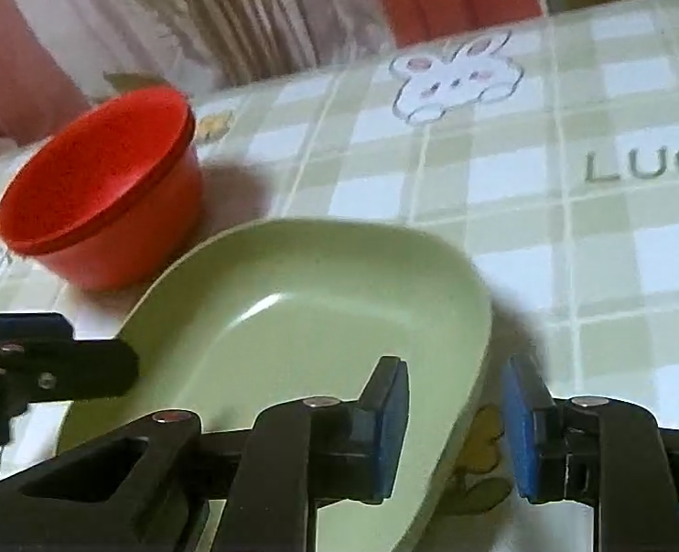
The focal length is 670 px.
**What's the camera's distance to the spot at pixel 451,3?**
Maybe 42.9 cm.

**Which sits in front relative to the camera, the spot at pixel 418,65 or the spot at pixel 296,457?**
The closer one is the spot at pixel 296,457.

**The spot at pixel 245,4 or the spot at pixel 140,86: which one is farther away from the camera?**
The spot at pixel 140,86 is deeper.

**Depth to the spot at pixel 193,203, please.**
It's about 33.5 cm away.

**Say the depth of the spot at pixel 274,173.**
Close to 36.3 cm.

